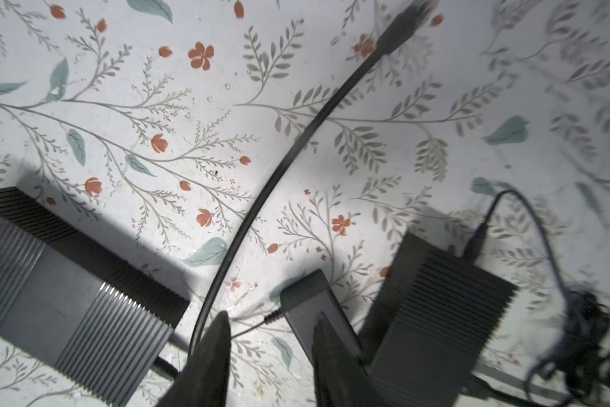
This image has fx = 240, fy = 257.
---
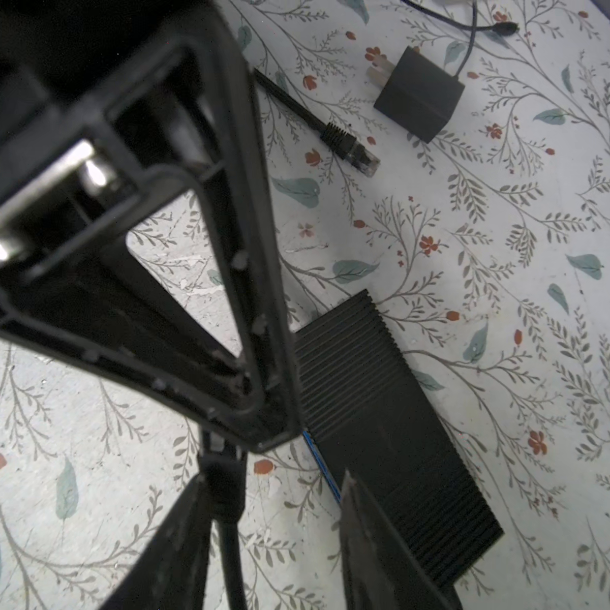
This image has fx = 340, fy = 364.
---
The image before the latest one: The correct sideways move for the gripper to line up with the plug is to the right.
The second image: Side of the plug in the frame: right.
